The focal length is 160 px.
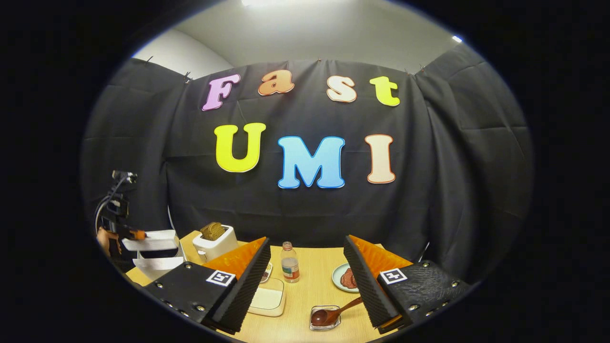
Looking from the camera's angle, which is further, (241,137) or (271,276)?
(241,137)

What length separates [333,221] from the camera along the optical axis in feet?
2.564

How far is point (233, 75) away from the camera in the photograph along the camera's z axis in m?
0.762

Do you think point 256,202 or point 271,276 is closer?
point 271,276

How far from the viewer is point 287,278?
43.6 cm

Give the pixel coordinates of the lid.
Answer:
[147, 240]

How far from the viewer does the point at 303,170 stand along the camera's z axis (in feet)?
2.577

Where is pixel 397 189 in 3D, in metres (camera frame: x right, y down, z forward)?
(0.518, 0.102, 0.767)

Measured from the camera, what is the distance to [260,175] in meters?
0.795

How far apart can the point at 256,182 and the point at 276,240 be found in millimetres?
393

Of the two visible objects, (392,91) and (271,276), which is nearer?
(271,276)

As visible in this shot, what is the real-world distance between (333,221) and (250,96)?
0.962 metres

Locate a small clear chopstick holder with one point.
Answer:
[325, 328]

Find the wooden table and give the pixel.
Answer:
[305,286]

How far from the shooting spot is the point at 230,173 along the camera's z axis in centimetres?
79.5

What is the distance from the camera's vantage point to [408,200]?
0.739 metres

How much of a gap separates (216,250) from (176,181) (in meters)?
0.645

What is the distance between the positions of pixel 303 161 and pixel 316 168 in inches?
2.98

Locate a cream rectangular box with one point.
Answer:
[268, 297]

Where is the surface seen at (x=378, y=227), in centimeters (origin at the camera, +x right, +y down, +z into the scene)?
(41.2, 34.8, 77.0)

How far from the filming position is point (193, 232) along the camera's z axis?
73.5cm
